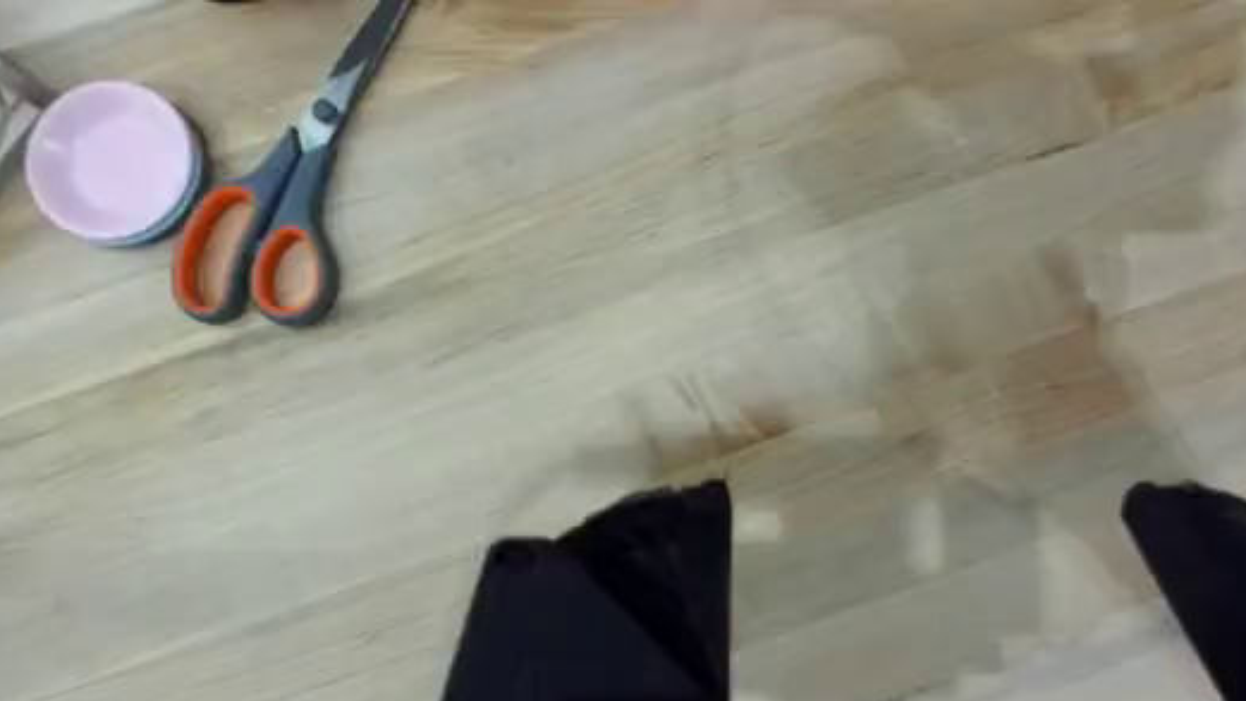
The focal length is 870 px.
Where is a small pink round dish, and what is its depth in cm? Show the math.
Position in the image: (113, 159)
Endpoints: (37, 125), (187, 200)
Apparent span = sqrt((187 - 37)^2 + (200 - 125)^2) = 168 px
Physical span ≈ 8.3 cm
Depth = focal length * physical span / apparent span = 870 * 8.3 / 168 = 43.0 cm
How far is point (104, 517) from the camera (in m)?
0.42
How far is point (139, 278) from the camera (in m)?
0.44
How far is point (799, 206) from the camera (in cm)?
44.3
